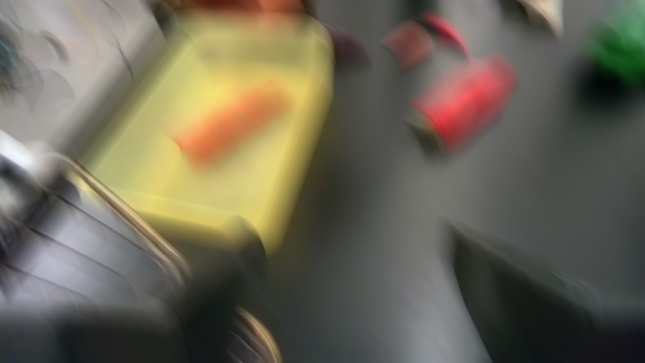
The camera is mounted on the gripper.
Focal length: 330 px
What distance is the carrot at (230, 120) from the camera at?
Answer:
36.8cm.
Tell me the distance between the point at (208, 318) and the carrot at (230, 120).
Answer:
32.5cm.
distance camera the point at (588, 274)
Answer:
26.7cm.
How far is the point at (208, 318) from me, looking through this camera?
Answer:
7.0cm.
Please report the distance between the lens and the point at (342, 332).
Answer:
26.7cm.
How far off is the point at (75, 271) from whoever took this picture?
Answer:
32.2cm.
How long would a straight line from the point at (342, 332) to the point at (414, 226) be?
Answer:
11.4cm.
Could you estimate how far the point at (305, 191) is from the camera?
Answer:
34.0cm.
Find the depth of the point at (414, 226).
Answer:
30.7cm.
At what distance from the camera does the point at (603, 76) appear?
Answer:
37.2cm.
